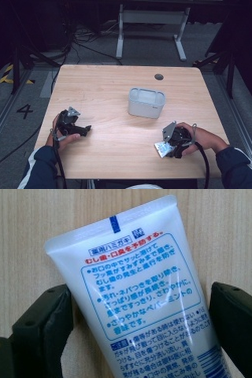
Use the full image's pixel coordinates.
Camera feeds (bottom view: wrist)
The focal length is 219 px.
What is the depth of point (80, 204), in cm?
10.4
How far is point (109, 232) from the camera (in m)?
0.075
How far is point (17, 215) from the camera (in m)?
0.104
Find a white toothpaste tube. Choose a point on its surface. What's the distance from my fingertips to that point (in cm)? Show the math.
Where the fingertips would meet: at (140, 298), depth ≈ 11.2 cm
White toothpaste tube: at (137, 285), depth ≈ 7.5 cm
Forward = object depth - fingertip depth = 7.5 - 11.2 = -3.7 cm
Right of the fingertips ≈ -0.4 cm
Down from the fingertips ≈ -0.7 cm
Distance = √(forward² + right² + down²) = √((-3.7)² + (-0.4)² + (-0.7)²) = 3.8 cm
